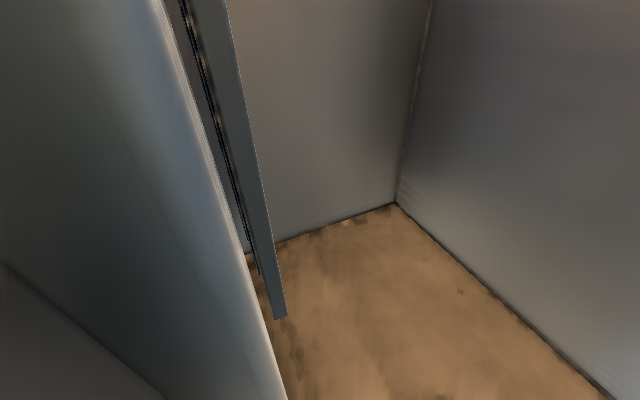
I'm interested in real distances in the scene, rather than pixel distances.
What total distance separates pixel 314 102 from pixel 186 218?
59.2cm

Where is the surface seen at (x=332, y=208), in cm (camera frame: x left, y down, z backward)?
(-4.4, 3.0, -93.3)

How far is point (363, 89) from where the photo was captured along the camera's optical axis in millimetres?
722

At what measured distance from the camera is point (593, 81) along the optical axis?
1.432ft

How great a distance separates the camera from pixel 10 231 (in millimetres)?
120

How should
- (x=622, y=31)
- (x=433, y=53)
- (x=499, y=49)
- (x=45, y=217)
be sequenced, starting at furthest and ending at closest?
(x=433, y=53) → (x=499, y=49) → (x=622, y=31) → (x=45, y=217)

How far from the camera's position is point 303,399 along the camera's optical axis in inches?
21.99

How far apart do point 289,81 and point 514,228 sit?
63.4 centimetres

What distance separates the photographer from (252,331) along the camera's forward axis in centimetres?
26.3

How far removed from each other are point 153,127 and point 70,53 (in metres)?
0.036

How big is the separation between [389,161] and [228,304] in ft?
2.629

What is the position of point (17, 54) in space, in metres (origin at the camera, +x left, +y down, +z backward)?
(0.103, -0.050, -0.091)

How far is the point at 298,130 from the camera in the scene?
709mm

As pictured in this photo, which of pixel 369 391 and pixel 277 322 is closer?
pixel 369 391

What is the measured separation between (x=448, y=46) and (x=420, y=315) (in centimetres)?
67.9

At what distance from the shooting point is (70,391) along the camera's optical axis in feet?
0.467

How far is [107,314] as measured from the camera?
167 mm

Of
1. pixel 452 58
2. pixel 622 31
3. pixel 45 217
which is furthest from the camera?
pixel 452 58

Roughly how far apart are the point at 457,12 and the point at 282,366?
901 millimetres

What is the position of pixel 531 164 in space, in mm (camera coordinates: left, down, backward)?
(-442, -74, -558)

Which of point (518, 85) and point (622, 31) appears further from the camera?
point (518, 85)

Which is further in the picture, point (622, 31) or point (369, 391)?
point (369, 391)

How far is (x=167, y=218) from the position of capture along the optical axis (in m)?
0.148
